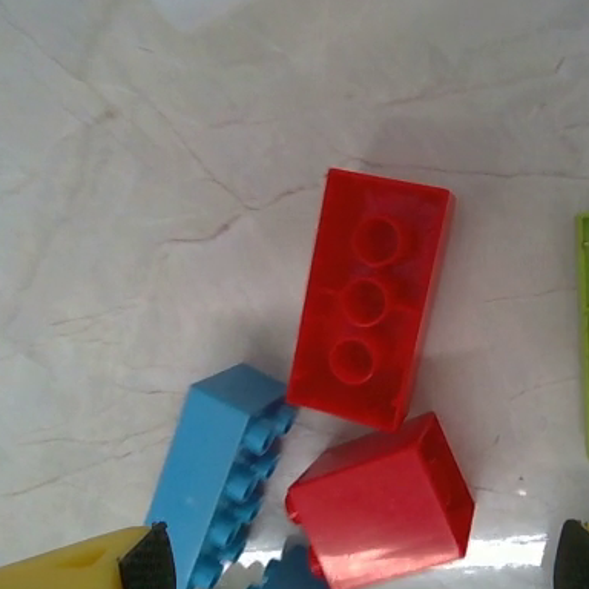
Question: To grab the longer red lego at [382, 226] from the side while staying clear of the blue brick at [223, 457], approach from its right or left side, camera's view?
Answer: right

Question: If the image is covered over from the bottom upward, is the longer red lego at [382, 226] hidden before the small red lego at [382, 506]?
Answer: no

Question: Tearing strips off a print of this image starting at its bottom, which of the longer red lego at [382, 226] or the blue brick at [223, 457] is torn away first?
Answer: the blue brick

